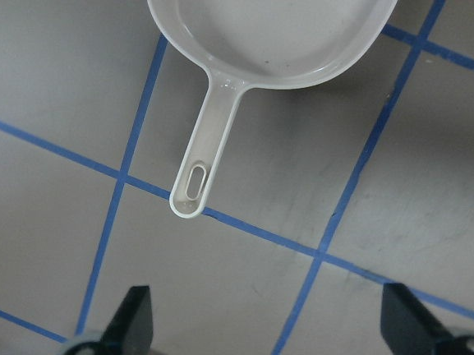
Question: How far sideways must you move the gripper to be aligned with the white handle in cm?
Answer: left: 4.0 cm

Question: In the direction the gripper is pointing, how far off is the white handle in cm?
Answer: 19.1 cm

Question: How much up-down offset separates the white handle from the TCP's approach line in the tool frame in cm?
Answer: up: 6.8 cm

